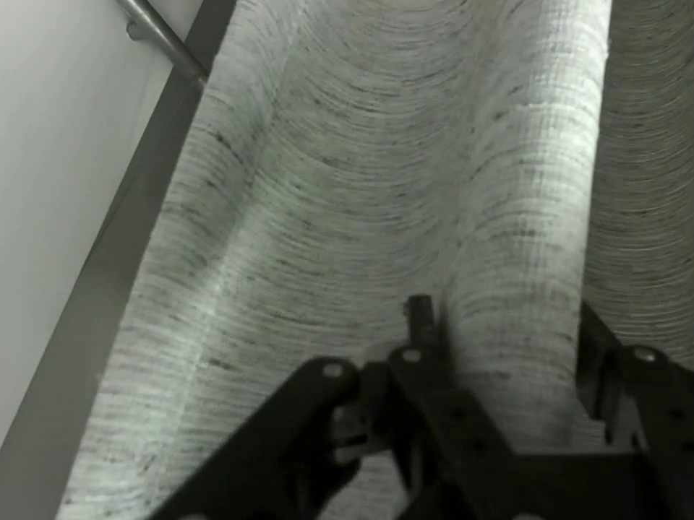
1. How far does the camera sit from pixel x=663, y=451? Tell me briefly.
About 8.2cm from the camera.
2. Find the depth of pixel x=482, y=482. Tell me briefly.
Approximately 7.7cm.
3. Quick sanity check: pixel x=168, y=113 more than 170cm out from the camera? Write 1 for yes and 0 for no.
0
4. Can you estimate how far pixel x=168, y=128 is from pixel x=147, y=193? Tell me briefly.
~14.8cm
5. How far are pixel x=196, y=456 and pixel x=168, y=113 from each other? Tell me briefly.
107.1cm
